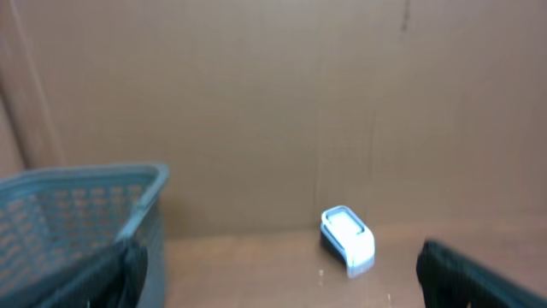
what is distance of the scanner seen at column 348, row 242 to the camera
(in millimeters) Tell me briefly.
Approximately 627 mm.
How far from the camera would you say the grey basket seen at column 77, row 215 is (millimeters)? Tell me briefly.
It's roughly 531 mm from the lens.
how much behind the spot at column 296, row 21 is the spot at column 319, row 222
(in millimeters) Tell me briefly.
175 mm behind.
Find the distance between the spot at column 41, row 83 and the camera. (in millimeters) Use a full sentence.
The camera is 613 mm from the spot at column 41, row 83.
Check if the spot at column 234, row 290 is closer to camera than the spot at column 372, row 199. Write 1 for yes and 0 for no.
1
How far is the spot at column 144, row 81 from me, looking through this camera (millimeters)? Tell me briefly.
The depth is 627 mm.
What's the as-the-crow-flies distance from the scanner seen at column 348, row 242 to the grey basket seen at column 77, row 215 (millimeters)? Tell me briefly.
Estimated: 562 mm.
